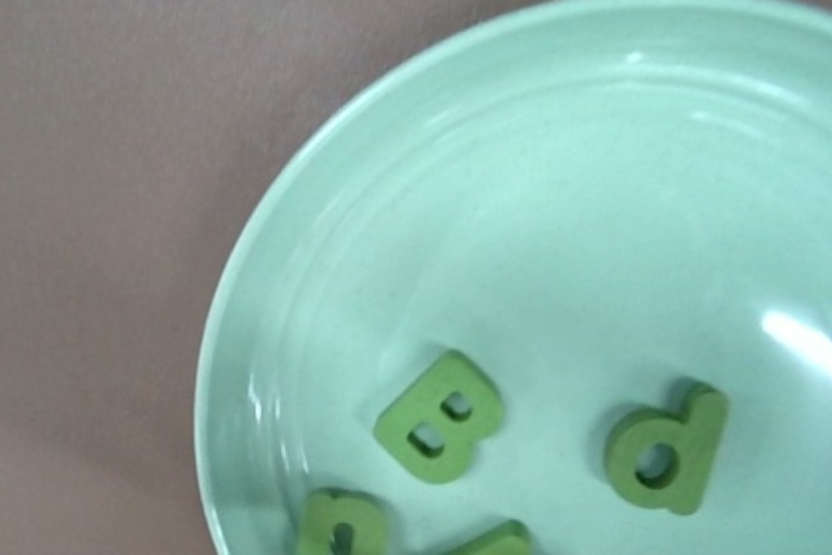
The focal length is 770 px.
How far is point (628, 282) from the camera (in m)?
0.186
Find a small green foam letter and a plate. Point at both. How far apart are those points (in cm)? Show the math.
Small green foam letter: at (448, 409), depth ≈ 19.6 cm
Plate: at (617, 201), depth ≈ 18.1 cm
Offset in the image plane ≈ 6.3 cm
Depth offset = 19.6 − 18.1 = 1.5 cm
Total distance = √(offset in the image plane² + depth offset²) = √(6.3² + 1.5²) = 6.5 cm
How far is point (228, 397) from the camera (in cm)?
19.2
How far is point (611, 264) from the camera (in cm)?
18.5
